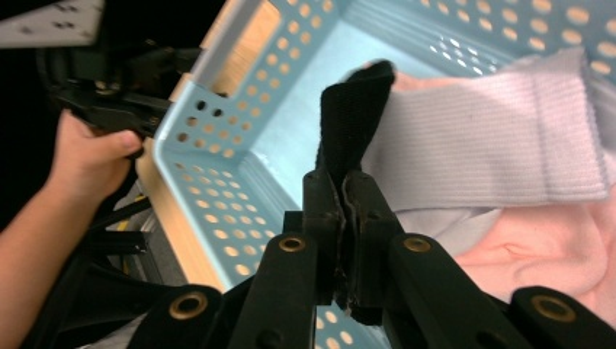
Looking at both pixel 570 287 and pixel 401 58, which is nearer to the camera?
pixel 570 287

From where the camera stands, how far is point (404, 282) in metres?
0.06

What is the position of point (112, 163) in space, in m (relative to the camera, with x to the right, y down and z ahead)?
(-0.182, -0.010, 0.293)

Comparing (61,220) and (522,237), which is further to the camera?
(61,220)

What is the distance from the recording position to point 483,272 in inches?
6.54

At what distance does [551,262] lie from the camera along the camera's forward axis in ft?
0.49

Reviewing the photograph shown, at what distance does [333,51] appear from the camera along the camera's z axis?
0.887 feet

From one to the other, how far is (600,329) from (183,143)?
0.843 feet

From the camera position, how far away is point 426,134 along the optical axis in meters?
0.19

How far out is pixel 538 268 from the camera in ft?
0.49

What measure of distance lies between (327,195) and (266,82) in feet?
0.65

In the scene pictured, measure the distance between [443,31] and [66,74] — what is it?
11.05 inches

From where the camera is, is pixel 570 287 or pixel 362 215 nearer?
pixel 362 215

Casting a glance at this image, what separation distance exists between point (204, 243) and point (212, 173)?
0.08m

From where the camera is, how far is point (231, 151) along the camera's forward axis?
29.0 cm

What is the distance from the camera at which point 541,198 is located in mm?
150

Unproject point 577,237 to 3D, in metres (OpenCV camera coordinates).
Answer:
(0.128, 0.030, 0.148)

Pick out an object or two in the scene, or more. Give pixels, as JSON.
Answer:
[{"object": "black sock", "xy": [353, 109]}]
